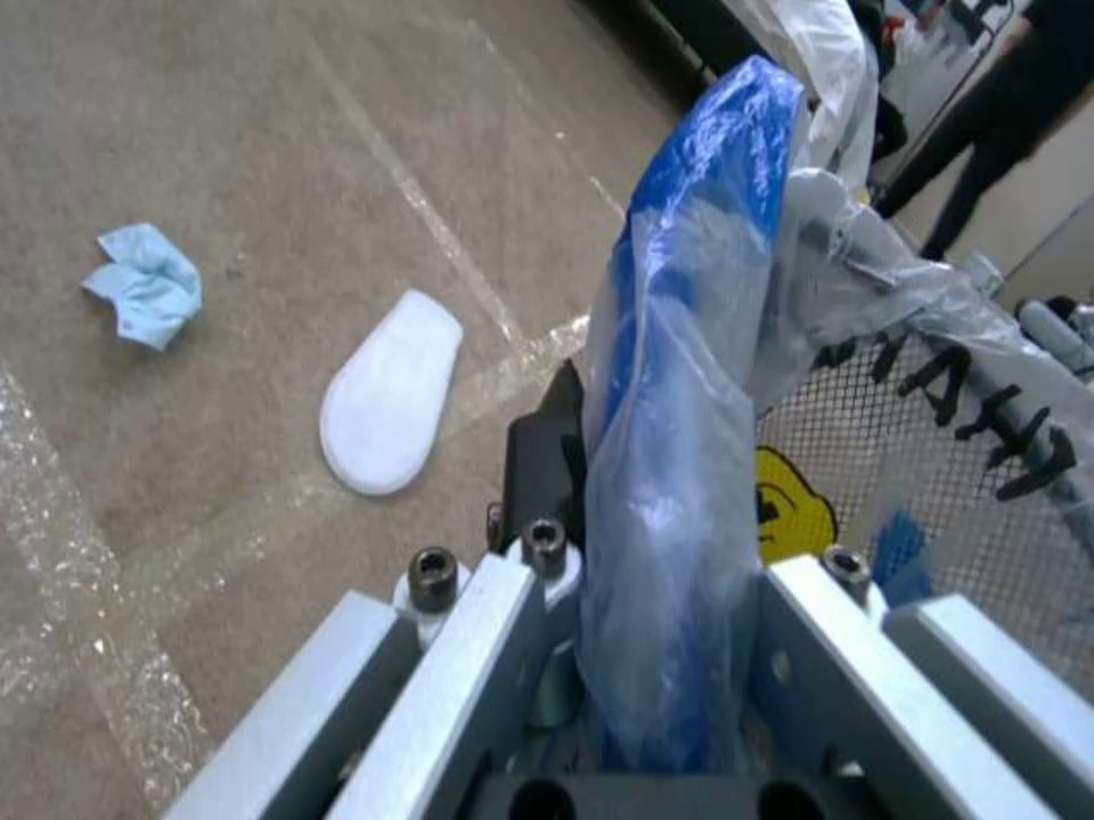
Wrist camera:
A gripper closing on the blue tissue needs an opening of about 0.109 m.
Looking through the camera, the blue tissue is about 0.483 m away.
